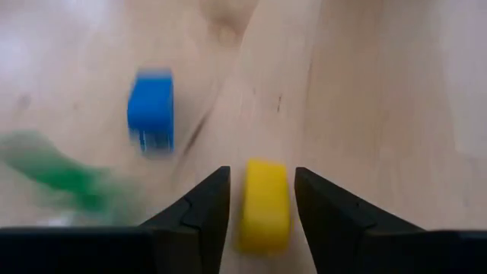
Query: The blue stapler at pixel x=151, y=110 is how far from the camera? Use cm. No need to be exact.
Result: The camera is 11 cm from the blue stapler at pixel x=151, y=110.
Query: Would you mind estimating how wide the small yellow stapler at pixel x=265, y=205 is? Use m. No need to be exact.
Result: It measures about 0.02 m.
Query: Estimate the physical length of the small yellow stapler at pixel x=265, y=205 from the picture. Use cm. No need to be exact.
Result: I'd guess 4 cm.
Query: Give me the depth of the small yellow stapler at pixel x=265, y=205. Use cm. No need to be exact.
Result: Somewhere near 9 cm.
